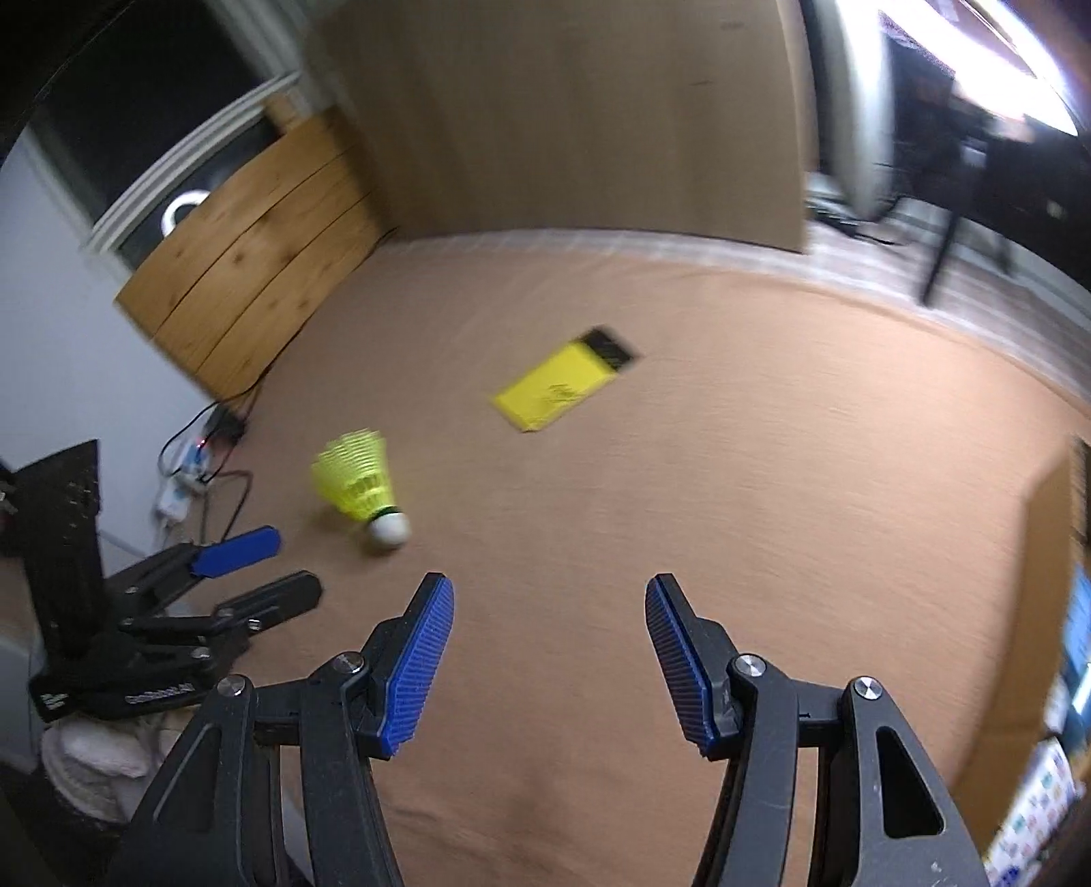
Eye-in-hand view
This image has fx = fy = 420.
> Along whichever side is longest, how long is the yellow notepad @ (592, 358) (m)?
Roughly 0.098 m
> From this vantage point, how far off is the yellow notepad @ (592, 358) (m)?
Roughly 0.294 m
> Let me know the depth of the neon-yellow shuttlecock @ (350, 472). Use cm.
Roughly 26.3 cm
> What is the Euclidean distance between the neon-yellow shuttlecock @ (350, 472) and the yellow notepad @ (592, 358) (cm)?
Roughly 18.8 cm
